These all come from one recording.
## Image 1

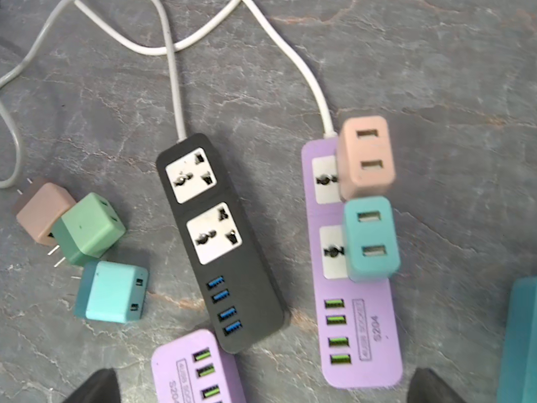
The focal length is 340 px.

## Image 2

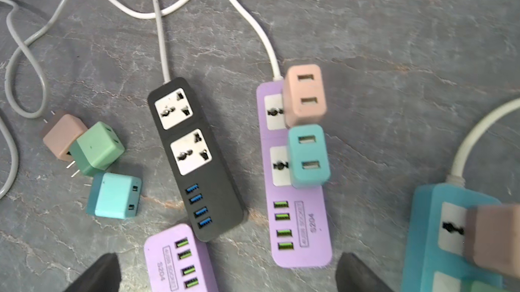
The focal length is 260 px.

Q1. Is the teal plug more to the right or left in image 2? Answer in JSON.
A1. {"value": "left"}

